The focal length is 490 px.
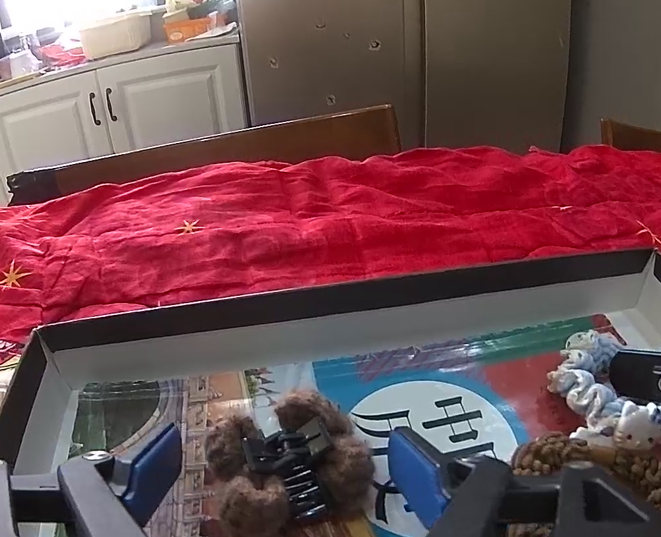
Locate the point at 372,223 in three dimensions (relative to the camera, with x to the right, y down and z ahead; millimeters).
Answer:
(27, -30, 323)

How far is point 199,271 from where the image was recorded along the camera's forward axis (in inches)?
11.54

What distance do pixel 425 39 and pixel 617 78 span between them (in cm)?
56.1

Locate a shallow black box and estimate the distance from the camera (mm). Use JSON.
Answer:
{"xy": [362, 298], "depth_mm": 215}

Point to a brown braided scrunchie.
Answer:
[579,452]

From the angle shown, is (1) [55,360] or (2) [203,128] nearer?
(1) [55,360]

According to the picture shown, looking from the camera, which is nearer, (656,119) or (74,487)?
(74,487)

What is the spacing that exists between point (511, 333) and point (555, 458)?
3.41 inches

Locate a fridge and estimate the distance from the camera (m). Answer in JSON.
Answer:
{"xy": [401, 8], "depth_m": 1.108}

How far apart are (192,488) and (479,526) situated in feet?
0.410

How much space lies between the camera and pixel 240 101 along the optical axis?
150.4 centimetres

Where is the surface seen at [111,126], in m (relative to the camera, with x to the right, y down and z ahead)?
(-0.708, -0.482, 1.459)

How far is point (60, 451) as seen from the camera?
0.559 ft

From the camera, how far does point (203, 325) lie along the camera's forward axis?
0.206 meters

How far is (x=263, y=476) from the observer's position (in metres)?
0.138

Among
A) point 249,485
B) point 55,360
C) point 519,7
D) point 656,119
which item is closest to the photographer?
point 249,485

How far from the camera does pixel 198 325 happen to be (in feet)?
0.674

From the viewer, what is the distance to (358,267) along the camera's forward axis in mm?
294

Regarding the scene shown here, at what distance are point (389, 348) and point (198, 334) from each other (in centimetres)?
8.6

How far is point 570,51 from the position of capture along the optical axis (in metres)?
1.286
